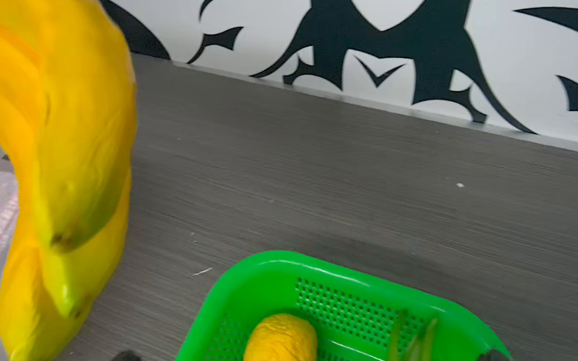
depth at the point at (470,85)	21 inches
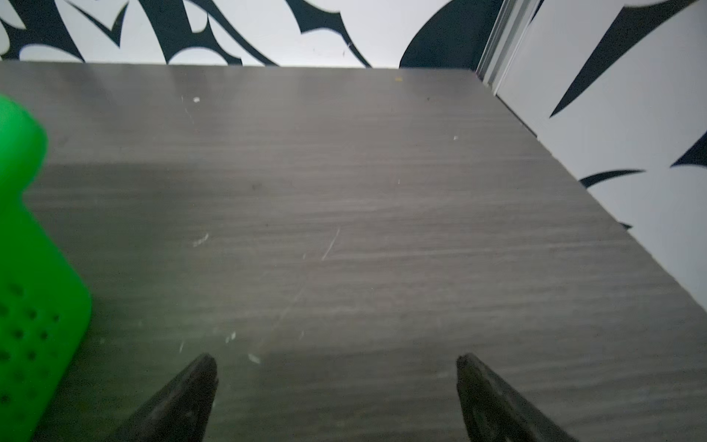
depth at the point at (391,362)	5 inches
